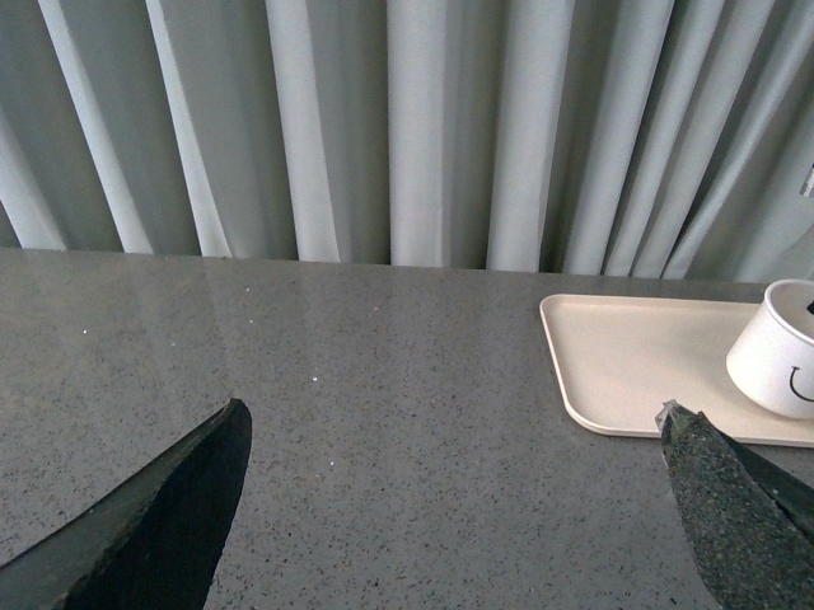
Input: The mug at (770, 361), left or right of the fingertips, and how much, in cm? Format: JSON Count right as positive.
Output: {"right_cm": 28.8}
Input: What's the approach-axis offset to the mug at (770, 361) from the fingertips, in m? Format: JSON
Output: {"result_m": 0.256}
